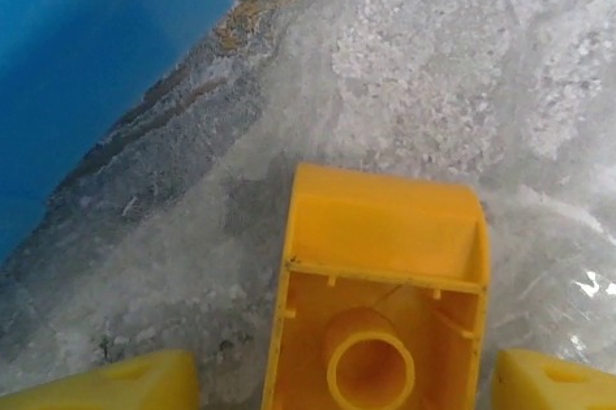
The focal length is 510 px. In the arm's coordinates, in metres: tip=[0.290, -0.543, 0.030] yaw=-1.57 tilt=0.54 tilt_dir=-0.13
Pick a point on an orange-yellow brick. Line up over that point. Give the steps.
Orange-yellow brick: at (369, 355)
Spot straight below the gripper: (344, 377)
Gap right in the picture ~ 0.004 m
Gap up in the picture ~ 0.006 m
Picture right, in the arm's axes = (cos(yaw), sin(yaw)) = (cos(-1.57), sin(-1.57)) = (0.001, -1.000)
Picture up, in the arm's axes = (-sin(yaw), cos(yaw)) = (1.000, 0.001)
Move = gap right * picture right + gap up * picture up = 0.004 * (0.001, -1.000) + 0.006 * (1.000, 0.001) = (0.006, -0.004) m
New position = tip + move = (0.290, -0.543) + (0.006, -0.004) = (0.296, -0.547) m
Distance to move = sqrt(0.006**2 + (-0.004)**2) = 0.007 m
Lined up before the move (within 0.02 m)? 0.007 < 0.02, so yes
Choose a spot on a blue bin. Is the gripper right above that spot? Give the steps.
Blue bin: at (31, 43)
Spot straight below the gripper: (344, 377)
Gap right in the picture ~ -0.031 m
Gap up in the picture ~ 0.043 m
Picture right, in the arm's axes = (cos(yaw), sin(yaw)) = (cos(-1.57), sin(-1.57)) = (0.001, -1.000)
Picture up, in the arm's axes = (-sin(yaw), cos(yaw)) = (1.000, 0.001)
Move = gap right * picture right + gap up * picture up = -0.031 * (0.001, -1.000) + 0.043 * (1.000, 0.001) = (0.043, 0.031) m
New position = tip + move = (0.290, -0.543) + (0.043, 0.031) = (0.333, -0.512) m
Distance to move = sqrt(0.043**2 + 0.031**2) = 0.053 m
Lined up (within 0.02 m)? 0.053 >= 0.02, so no
